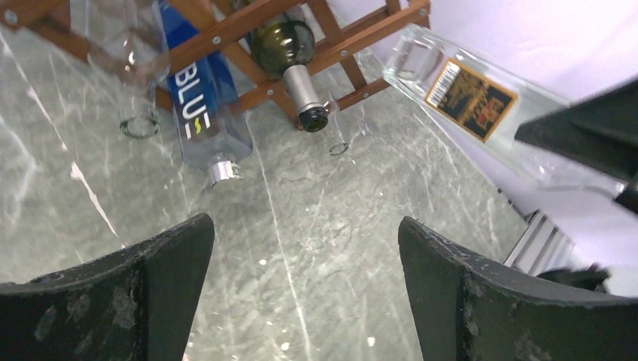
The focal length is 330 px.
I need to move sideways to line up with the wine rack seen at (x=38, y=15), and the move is 8.4 inches to the left.
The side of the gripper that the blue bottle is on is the left.
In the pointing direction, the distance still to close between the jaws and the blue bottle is 6.2 inches.
